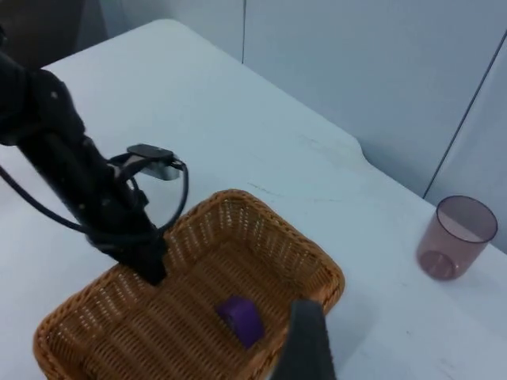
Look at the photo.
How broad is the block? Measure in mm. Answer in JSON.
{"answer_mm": 36}

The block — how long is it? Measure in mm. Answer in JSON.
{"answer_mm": 58}

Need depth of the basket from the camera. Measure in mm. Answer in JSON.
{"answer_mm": 568}

